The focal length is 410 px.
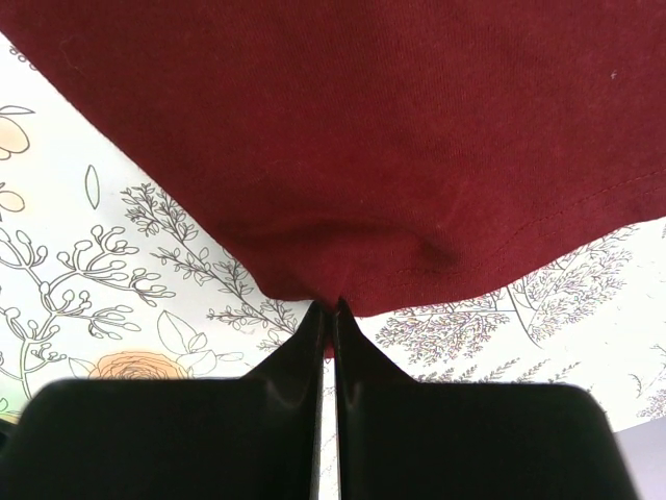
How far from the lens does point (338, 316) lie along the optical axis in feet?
0.41

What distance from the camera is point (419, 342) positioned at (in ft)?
0.58

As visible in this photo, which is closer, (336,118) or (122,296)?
(336,118)

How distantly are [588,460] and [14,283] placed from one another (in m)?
0.16

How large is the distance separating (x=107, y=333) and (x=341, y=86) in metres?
0.12

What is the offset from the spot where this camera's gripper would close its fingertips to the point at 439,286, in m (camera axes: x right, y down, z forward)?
(0.040, -0.007, 0.001)

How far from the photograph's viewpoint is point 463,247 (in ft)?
0.45

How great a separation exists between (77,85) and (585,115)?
0.13 metres

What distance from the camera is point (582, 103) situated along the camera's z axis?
0.11 m

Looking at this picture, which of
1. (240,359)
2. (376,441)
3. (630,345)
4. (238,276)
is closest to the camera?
(376,441)

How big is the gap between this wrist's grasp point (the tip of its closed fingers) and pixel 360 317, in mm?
16

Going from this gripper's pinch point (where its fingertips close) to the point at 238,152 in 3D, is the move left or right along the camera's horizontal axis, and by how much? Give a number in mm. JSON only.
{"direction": "left", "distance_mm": 24}

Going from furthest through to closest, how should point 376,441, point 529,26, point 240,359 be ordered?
point 240,359, point 529,26, point 376,441

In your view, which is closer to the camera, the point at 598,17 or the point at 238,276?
the point at 598,17

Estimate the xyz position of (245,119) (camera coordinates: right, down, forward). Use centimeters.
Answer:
(-2.3, -3.5, 10.5)

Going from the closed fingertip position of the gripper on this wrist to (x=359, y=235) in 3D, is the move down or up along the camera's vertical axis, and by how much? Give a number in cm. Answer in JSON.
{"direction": "up", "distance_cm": 2.5}

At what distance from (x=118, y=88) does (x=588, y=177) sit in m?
0.14

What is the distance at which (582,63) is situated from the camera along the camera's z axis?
106mm

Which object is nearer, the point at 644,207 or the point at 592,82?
the point at 592,82

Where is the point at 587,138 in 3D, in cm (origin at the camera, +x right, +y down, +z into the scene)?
(7.6, -3.5, 12.1)

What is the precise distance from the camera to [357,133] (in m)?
0.11

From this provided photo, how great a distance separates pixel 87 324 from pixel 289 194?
0.09m

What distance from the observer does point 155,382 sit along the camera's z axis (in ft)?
0.11

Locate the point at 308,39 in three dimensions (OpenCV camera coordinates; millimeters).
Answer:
(-6, -50, 94)

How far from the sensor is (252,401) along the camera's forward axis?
34 mm

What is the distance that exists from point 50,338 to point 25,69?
0.10 meters

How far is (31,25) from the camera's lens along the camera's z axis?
0.09m
